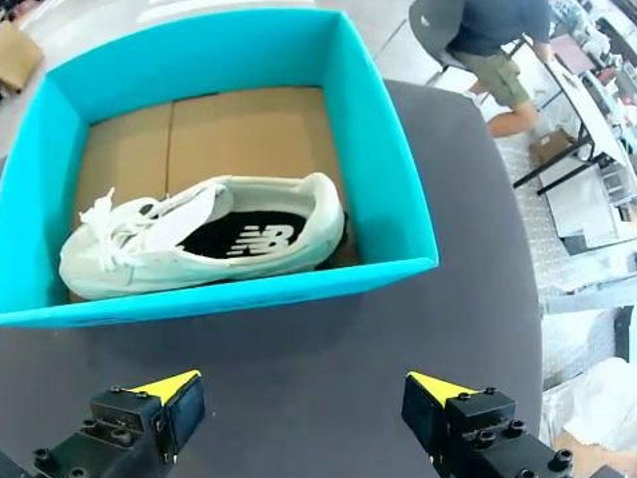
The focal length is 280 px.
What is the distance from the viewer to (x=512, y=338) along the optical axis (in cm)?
32.4

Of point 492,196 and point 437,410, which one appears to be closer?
point 437,410

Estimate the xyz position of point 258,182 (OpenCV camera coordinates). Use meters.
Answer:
(-0.048, -0.047, 0.222)

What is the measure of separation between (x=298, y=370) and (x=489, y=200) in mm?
368

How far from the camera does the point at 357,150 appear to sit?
0.281m

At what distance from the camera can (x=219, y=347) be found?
26.0 cm

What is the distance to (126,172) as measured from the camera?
288 mm

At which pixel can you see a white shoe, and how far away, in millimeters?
(198, 246), 234 millimeters

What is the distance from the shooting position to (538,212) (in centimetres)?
144.0

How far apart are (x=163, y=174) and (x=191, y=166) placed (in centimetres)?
3.6

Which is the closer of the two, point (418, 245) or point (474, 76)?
point (418, 245)

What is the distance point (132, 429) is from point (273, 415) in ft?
0.778

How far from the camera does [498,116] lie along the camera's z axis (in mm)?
1111

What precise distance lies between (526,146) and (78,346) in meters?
2.474

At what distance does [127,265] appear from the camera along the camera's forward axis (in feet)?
0.581

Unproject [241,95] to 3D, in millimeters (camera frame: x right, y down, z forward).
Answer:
(-103, -202, 343)

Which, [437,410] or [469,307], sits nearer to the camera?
[437,410]

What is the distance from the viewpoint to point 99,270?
19.0cm
